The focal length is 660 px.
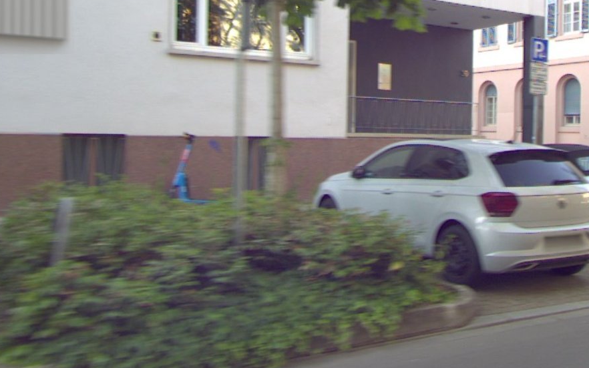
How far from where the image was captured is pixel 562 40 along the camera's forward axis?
27404 mm

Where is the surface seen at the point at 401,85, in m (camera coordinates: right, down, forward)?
(2.68, -2.37, 16.14)

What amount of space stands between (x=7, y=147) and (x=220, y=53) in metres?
3.62

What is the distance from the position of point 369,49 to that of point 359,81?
0.80 metres

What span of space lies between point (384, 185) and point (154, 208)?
112 inches

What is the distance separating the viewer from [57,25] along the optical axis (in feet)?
33.1

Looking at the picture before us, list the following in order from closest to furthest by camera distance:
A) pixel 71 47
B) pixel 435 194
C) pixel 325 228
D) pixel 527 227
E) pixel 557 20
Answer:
1. pixel 325 228
2. pixel 527 227
3. pixel 435 194
4. pixel 71 47
5. pixel 557 20

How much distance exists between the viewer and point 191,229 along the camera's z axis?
500 cm

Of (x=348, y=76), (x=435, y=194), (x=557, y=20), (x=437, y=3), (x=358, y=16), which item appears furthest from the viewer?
(x=557, y=20)

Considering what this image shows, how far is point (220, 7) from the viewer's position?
53.6ft

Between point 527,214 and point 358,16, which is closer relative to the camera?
point 527,214

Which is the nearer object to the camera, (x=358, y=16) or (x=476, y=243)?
(x=476, y=243)

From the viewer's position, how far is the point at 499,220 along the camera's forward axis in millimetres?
6124

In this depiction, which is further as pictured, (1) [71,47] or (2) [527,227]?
(1) [71,47]

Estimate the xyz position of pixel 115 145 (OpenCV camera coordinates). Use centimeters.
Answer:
(-287, -61, 1085)

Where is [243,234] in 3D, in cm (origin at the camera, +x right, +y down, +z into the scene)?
(-42, 41, 563)

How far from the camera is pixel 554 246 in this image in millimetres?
6281

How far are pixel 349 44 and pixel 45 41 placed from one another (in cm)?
740

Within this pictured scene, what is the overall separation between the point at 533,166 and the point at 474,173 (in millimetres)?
675

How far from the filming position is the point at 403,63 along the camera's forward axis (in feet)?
52.6

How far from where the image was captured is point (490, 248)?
6170 millimetres

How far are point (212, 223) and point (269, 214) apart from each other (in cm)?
60

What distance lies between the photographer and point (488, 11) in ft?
49.2
